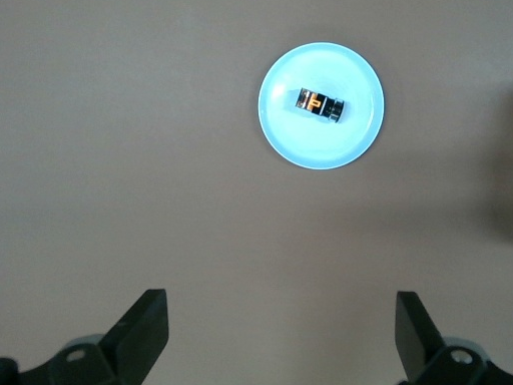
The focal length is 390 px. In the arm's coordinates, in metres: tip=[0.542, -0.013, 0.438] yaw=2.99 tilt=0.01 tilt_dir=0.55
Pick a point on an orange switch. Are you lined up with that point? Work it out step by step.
Orange switch: at (321, 104)
Where the gripper would land: (302, 177)
Gap right in the image ≈ 0.030 m
Gap up in the image ≈ 0.110 m
Image right, in the arm's axes = (cos(yaw), sin(yaw)) = (cos(2.99), sin(2.99)) = (-0.989, 0.151)
Image up, in the arm's axes = (-sin(yaw), cos(yaw)) = (-0.151, -0.989)
Move = gap right × image right + gap up × image up = 0.030 × (-0.989, 0.151) + 0.110 × (-0.151, -0.989) = (-0.046, -0.104) m
New position = tip + move = (0.542, -0.013) + (-0.046, -0.104) = (0.496, -0.117) m
Distance to move = √((-0.046)² + (-0.104)²) = 0.114 m
Lined up (within 0.02 m)? 0.114 ≥ 0.02, so no
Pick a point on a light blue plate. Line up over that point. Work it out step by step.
Light blue plate: at (282, 126)
Where the gripper would land: (302, 177)
Gap right in the image ≈ -0.029 m
Gap up in the image ≈ 0.079 m
Image right, in the arm's axes = (cos(yaw), sin(yaw)) = (cos(2.99), sin(2.99)) = (-0.989, 0.151)
Image up, in the arm's axes = (-sin(yaw), cos(yaw)) = (-0.151, -0.989)
Move = gap right × image right + gap up × image up = -0.029 × (-0.989, 0.151) + 0.079 × (-0.151, -0.989) = (0.017, -0.083) m
New position = tip + move = (0.542, -0.013) + (0.017, -0.083) = (0.559, -0.096) m
Distance to move = √(0.017² + (-0.083)²) = 0.085 m
Lined up before the move (within 0.02 m)? 0.085 ≥ 0.02, so no
